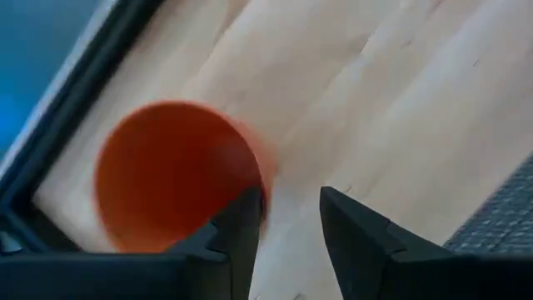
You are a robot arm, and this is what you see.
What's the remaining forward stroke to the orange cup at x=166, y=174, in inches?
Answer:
1.4 inches more.
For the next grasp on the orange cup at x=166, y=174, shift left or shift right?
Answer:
The orange cup at x=166, y=174? left.
